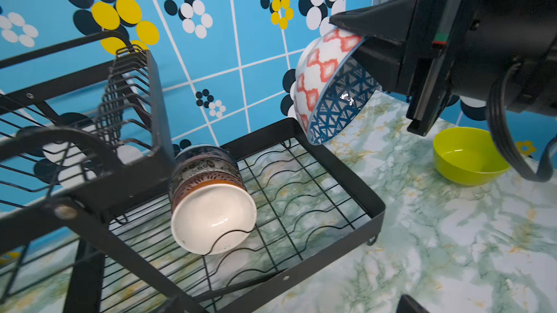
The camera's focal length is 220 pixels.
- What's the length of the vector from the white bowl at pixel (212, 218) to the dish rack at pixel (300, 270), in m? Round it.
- 0.17 metres
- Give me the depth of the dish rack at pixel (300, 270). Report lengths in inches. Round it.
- 11 inches
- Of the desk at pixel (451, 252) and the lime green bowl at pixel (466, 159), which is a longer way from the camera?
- the lime green bowl
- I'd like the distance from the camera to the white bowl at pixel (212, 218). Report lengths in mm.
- 359 millimetres
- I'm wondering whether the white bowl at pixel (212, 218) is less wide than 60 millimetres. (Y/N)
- N
